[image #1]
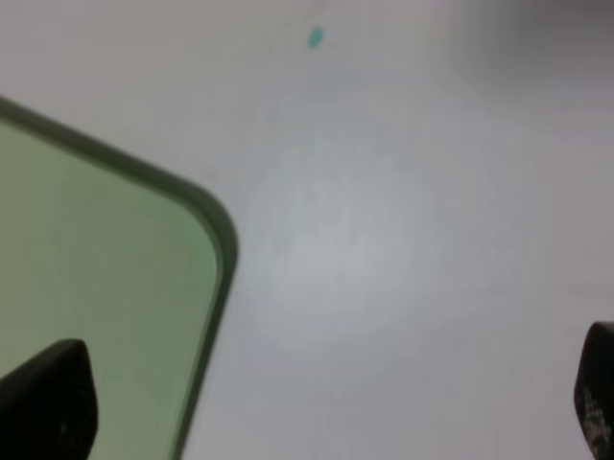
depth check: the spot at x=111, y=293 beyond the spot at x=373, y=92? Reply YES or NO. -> YES
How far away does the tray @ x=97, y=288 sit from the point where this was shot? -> That's 36.7 centimetres.
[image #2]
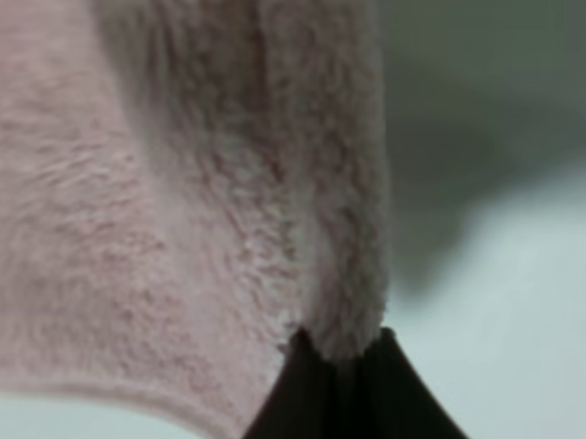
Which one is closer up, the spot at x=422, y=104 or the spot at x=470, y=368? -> The spot at x=422, y=104 is nearer.
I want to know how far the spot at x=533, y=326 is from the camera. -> Roughly 14.7 centimetres from the viewpoint.
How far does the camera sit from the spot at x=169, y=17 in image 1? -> Estimated at 30.8 centimetres.
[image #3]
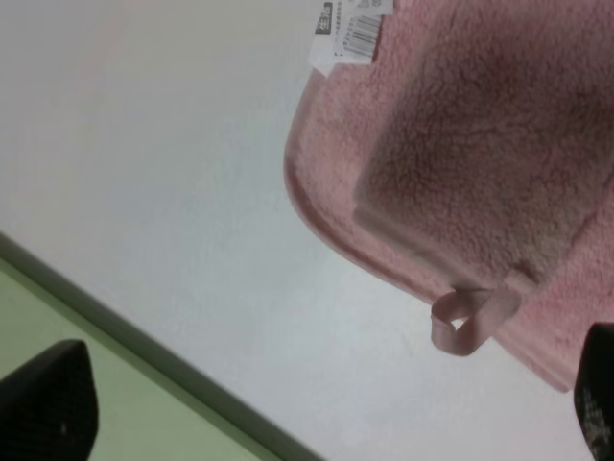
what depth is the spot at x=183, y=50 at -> Roughly 25.4 centimetres.
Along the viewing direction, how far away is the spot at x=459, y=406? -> It's roughly 22.2 centimetres from the lens.
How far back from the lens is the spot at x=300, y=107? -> I'd say 22.7 centimetres.
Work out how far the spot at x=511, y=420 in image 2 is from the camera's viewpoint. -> 15.8 centimetres or so.
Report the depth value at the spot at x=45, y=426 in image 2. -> It's about 20.4 centimetres away.
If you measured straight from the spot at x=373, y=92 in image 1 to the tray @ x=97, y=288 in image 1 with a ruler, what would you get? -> approx 21.3 centimetres
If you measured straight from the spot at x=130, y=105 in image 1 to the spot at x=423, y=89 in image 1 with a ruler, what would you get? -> approx 16.5 centimetres
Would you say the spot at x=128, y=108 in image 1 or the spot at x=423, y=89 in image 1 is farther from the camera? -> I think the spot at x=128, y=108 in image 1.
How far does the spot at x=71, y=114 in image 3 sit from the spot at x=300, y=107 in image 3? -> That's roughly 13.6 centimetres.
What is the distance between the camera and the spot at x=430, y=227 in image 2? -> It's 14.3 centimetres away.
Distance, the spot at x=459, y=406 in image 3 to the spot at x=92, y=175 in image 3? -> ~20.5 centimetres
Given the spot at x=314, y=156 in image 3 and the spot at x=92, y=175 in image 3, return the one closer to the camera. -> The spot at x=314, y=156 in image 3, by the look of it.
